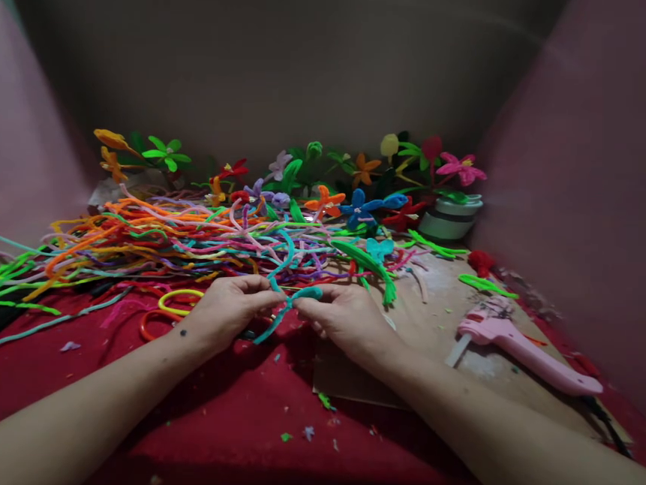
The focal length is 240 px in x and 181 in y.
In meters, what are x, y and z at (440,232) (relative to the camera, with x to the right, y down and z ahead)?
(0.201, -0.024, 0.471)

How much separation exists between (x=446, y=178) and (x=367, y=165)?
0.471ft

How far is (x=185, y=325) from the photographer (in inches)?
7.10

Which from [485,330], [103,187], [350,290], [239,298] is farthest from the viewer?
[103,187]

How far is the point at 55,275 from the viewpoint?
249 mm

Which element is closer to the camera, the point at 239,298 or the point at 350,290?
the point at 239,298

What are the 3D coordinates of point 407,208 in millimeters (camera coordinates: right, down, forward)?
(146, -80, 468)

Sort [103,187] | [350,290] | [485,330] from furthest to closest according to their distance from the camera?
[103,187] → [485,330] → [350,290]

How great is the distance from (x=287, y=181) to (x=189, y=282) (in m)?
0.291

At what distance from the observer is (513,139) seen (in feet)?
1.353

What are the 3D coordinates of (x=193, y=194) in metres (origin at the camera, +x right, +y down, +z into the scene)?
(-0.294, -0.143, 0.495)

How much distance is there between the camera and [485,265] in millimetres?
415

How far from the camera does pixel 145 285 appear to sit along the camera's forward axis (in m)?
0.290

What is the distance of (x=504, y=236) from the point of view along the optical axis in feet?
1.374

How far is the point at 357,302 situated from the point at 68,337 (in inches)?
12.97

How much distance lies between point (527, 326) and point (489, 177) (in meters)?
0.300

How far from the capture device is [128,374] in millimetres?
150

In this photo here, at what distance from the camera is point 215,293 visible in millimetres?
206

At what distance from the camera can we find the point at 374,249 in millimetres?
394

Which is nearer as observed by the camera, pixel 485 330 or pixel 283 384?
pixel 283 384

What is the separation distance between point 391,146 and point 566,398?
0.465 metres

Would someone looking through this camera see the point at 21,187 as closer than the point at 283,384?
No

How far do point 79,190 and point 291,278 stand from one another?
493 millimetres
